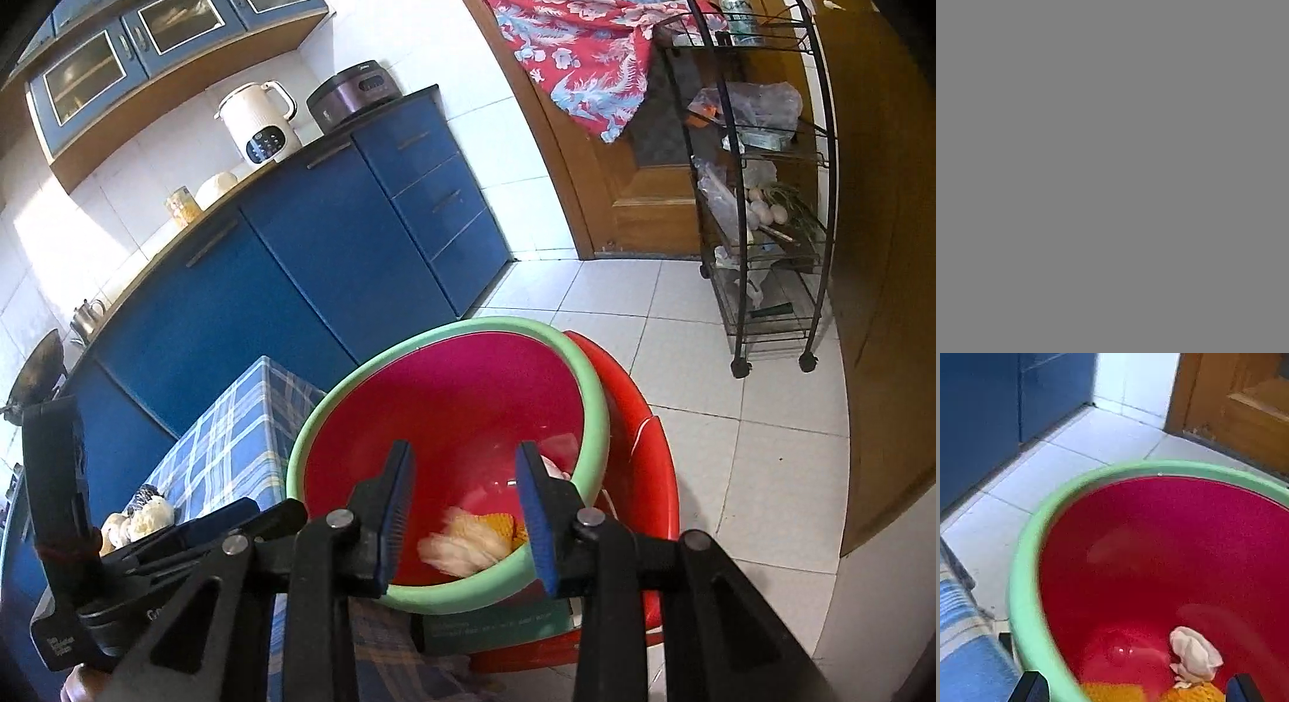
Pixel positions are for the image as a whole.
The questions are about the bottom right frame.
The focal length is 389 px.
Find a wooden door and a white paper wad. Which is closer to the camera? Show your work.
Wooden door: at (1213, 357), depth: about 102.1 cm
White paper wad: at (1195, 654), depth: about 40.6 cm
Comparison: 40.6 < 102.1
Closer to the camera: white paper wad
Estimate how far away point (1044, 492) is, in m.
1.019
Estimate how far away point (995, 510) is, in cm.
95.5
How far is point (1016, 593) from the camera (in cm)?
17.7
